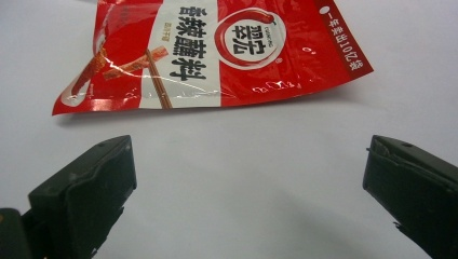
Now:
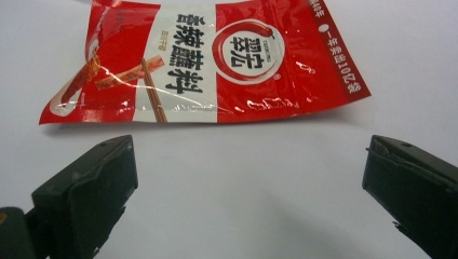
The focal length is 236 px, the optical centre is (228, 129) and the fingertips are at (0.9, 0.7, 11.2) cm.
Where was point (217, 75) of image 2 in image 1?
[220, 62]
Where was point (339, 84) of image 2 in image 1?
[341, 63]
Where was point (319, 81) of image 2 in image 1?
[320, 62]
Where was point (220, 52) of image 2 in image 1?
[222, 40]
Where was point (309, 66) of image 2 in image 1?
[310, 48]
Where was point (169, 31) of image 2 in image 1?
[171, 23]
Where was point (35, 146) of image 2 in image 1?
[48, 136]
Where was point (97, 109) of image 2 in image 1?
[106, 99]
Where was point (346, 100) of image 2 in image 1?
[348, 78]
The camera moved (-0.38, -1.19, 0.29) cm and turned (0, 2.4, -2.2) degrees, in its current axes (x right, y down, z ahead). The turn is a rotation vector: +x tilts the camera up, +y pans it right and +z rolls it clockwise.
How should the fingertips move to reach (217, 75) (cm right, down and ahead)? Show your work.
Match in image 1: (220, 62)
Lens distortion: small
With the camera's turn undone = (220, 62) rotated by (0, -2.4, 2.2) degrees = (213, 61)
Shift in y = 61 − 75 = -14 px
Pixels from centre = 61 − 129 = -68 px
Depth = (focal length × move down − pixels from centre × move ahead) / shift = (236 × (-1.19) − (-68) × 0.29) / (-14) = (-280.84 − (-19.72)) / (-14) = -261.12 / (-14) = 18.7 cm
Right of the camera = (x − centre x) × depth / focal length = (217 − 228) × 18.7 / 236 = -0.9 cm
Down from the camera = (y − centre y) × depth / focal length = (75 − 129) × 18.7 / 236 = -4.3 cm
From the fingertips = (right, down, depth) − fingertips = (-0.9, -4.3, 18.7) − (0.9, 0.7, 11.2) = (-1.8, -5.0, 7.5) cm
If I closed now, would that point be between the fingertips? no
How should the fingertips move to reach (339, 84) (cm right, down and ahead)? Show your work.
Match in image 1: (341, 63)
Lens distortion: small
With the camera's turn undone = (341, 63) rotated by (0, -2.4, 2.2) degrees = (331, 68)
Shift in y = 68 − 84 = -16 px
Pixels from centre = 68 − 129 = -61 px
Depth = (focal length × move down − pixels from centre × move ahead) / shift = (236 × (-1.19) − (-61) × 0.29) / (-16) = (-280.84 − (-17.69)) / (-16) = -263.15 / (-16) = 16.4 cm
Right of the camera = (x − centre x) × depth / focal length = (339 − 228) × 16.4 / 236 = 7.7 cm
Down from the camera = (y − centre y) × depth / focal length = (84 − 129) × 16.4 / 236 = -3.1 cm
From the fingertips = (right, down, depth) − fingertips = (7.7, -3.1, 16.4) − (0.9, 0.7, 11.2) = (6.8, -3.8, 5.2) cm
If I closed now, would that point be between the fingertips? no
